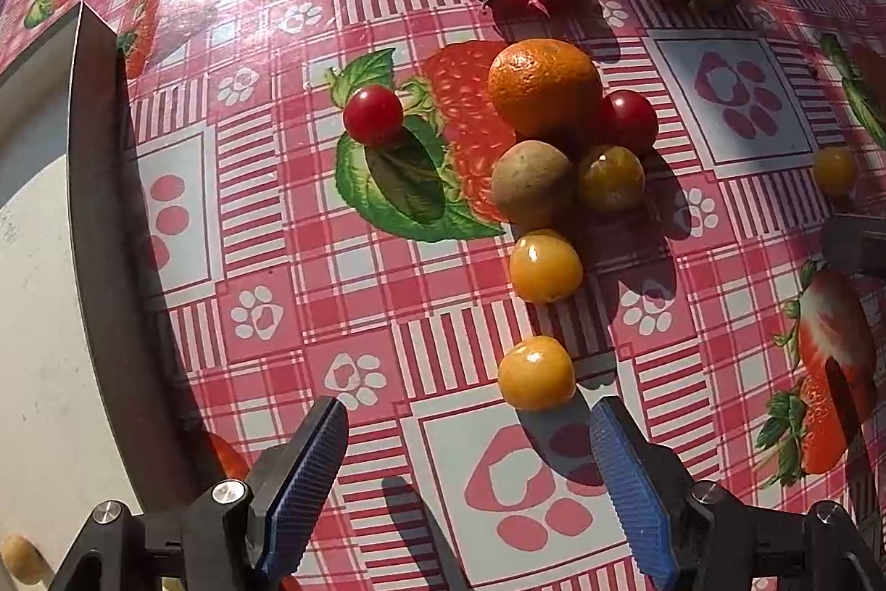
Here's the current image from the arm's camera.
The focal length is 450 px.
From the image, the width of the yellow fruit @ (534, 375) is estimated at 0.021 meters.
Seen from the camera, the round orange-yellow fruit @ (542, 83) lies at a depth of 0.118 meters.
Relative to the camera, the yellow fruit @ (534, 375) sits at a depth of 0.119 meters.
